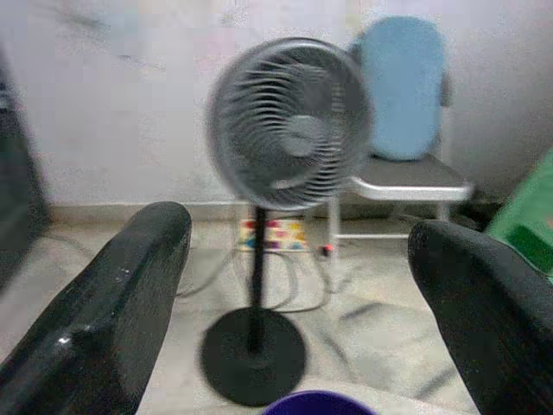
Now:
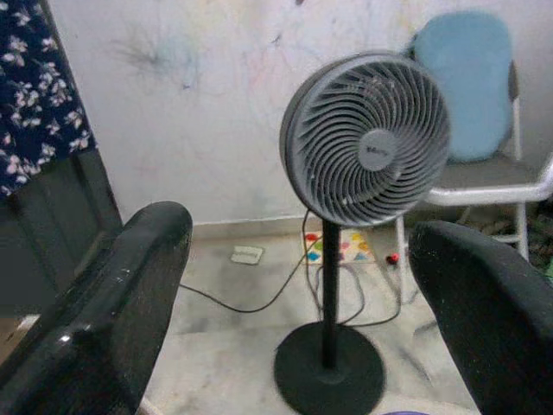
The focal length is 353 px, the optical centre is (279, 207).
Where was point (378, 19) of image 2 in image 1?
[328, 13]
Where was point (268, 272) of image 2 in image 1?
[203, 257]
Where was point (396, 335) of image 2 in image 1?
[321, 322]
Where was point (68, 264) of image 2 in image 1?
out of view
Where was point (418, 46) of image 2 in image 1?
[363, 44]
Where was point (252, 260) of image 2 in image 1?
hidden
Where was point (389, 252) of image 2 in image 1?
[323, 243]
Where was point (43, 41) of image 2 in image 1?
out of view
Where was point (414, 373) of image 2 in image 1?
[335, 358]
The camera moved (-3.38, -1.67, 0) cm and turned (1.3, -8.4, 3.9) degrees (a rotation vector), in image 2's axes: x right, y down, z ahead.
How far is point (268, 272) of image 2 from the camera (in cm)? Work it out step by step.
Same point in image 1: (203, 257)
Lens distortion: small
With the camera's turn undone = (203, 257) rotated by (-1.3, 8.4, -3.9) degrees = (259, 267)
Shift in x = 259 - 268 = -9 px, too small to triangulate
Depth by eye ≈ 125.3 cm
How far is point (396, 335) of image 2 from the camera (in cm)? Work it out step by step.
Same point in image 1: (321, 322)
Lens distortion: small
With the camera's turn undone = (321, 322) rotated by (-1.3, 8.4, -3.9) degrees = (384, 330)
Shift in x = 384 - 396 = -12 px
Pixels from centre = 384 - 279 = 105 px
Depth = (focal length × move right - pixels from centre × move ahead) / shift = (353 × (-3.38) - 105 × 0) / (-12) = (-1193.14 - 0) / (-12) = -1193.14 / (-12) = 99.4 cm
